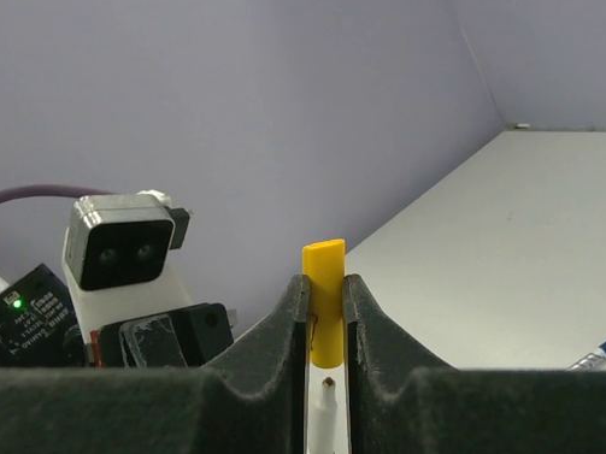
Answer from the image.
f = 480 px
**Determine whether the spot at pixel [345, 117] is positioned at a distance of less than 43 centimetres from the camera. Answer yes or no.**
No

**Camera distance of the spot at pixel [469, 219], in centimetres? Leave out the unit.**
68.7

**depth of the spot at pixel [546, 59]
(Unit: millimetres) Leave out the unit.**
734

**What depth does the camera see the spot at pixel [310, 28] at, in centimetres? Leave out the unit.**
75.9

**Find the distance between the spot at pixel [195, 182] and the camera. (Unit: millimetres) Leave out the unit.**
748

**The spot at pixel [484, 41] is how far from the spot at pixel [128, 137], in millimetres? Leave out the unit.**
620

